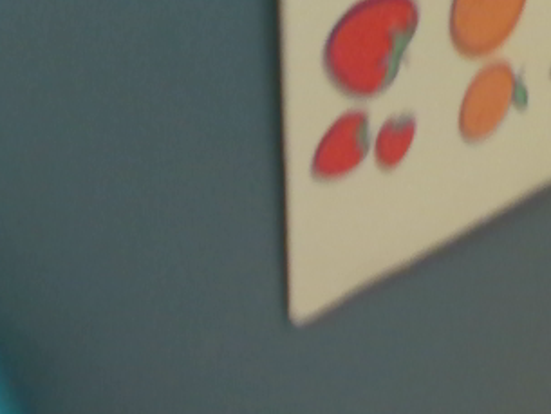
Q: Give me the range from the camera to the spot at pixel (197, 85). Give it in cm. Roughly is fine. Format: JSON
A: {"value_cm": 12}
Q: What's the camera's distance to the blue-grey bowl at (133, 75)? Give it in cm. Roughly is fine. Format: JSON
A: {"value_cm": null}
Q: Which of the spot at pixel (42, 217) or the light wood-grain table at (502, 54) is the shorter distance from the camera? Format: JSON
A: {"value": null}
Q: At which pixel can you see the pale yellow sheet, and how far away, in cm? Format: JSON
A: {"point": [461, 44], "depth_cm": 15}
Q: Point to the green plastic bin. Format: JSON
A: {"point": null}
